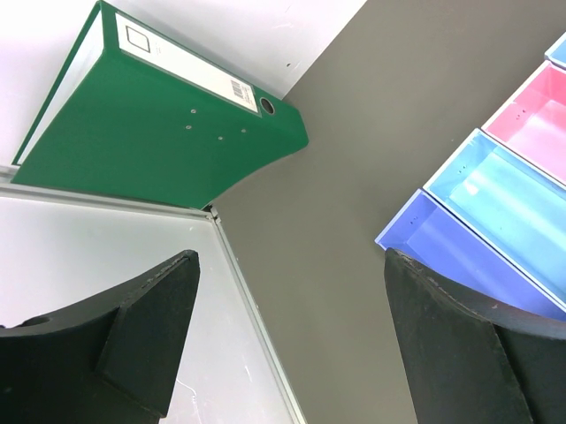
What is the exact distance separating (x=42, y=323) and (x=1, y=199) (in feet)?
1.734

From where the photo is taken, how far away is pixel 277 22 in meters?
0.486

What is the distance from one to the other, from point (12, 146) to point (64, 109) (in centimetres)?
17.1

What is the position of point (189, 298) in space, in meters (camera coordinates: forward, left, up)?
(0.137, 0.039, -0.034)

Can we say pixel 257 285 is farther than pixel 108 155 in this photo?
Yes

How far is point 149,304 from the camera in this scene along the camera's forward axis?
0.324 feet

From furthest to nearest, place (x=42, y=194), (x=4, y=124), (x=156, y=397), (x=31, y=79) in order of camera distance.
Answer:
(x=42, y=194) → (x=4, y=124) → (x=31, y=79) → (x=156, y=397)

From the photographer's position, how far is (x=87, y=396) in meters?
0.071

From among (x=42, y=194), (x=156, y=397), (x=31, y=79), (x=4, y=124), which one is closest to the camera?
(x=156, y=397)

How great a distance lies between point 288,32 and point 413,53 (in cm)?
18.1

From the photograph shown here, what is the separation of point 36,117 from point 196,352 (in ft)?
1.289

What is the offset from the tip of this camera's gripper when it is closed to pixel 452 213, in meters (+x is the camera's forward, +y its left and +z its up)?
(0.190, -0.161, 0.018)

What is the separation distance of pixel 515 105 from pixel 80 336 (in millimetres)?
371

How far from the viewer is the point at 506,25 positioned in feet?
1.276

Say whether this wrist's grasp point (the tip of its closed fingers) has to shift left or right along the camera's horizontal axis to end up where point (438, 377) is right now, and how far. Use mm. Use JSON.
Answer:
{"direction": "right", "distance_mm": 40}

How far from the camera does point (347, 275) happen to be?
1.581 ft

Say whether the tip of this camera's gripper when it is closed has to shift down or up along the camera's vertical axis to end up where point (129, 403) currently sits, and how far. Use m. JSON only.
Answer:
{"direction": "down", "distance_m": 0.030}

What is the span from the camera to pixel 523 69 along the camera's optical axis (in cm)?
37.3

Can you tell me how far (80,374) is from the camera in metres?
0.067

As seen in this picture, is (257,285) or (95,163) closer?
(95,163)

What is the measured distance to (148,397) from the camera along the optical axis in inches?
3.88

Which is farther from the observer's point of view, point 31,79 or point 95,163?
point 95,163

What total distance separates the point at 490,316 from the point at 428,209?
0.333m

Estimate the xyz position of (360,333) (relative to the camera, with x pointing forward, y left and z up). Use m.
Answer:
(0.459, -0.097, -0.161)

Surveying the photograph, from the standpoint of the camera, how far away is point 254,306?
600 mm

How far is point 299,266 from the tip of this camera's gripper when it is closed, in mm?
393

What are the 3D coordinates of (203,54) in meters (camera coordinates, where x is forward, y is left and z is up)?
(0.477, 0.116, 0.220)
